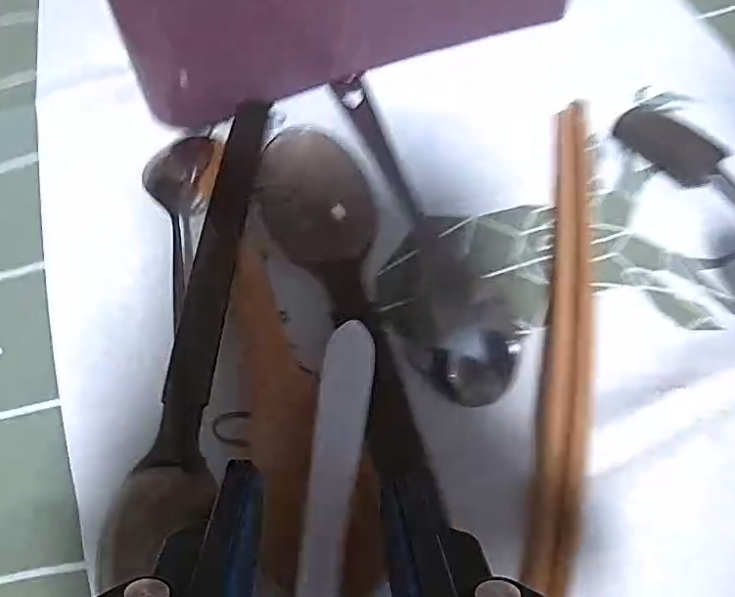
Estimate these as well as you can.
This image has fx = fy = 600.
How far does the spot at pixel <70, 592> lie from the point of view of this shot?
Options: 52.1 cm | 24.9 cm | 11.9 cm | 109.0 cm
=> 11.9 cm
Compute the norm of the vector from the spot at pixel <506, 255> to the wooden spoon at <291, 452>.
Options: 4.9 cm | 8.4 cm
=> 8.4 cm
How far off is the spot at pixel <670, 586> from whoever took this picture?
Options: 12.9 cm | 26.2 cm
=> 12.9 cm
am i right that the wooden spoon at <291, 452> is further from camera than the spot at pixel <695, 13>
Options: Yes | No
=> No
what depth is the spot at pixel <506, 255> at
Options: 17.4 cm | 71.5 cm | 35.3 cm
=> 17.4 cm
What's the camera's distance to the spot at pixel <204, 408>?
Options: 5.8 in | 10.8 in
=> 5.8 in
